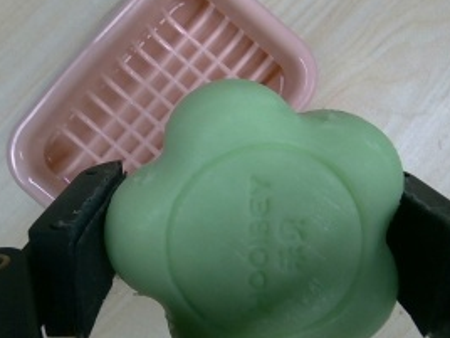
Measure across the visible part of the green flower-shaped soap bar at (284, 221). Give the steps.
True size ~ 6.0 cm
Edges: (106, 221), (390, 221)
Size in the image = 390 - 106 = 284 px
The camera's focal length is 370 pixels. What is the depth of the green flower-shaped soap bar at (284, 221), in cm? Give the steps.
Distance from the camera = focal length * true size / size in the image = 370 * 6.0 / 284 = 7.8 cm
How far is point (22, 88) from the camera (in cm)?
17.8
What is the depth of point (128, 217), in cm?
7.4
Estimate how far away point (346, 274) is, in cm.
7.5
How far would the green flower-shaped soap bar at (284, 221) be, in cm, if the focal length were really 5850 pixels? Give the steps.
Distance from the camera = focal length * true size / size in the image = 5850 * 6.0 / 284 = 123.6 cm
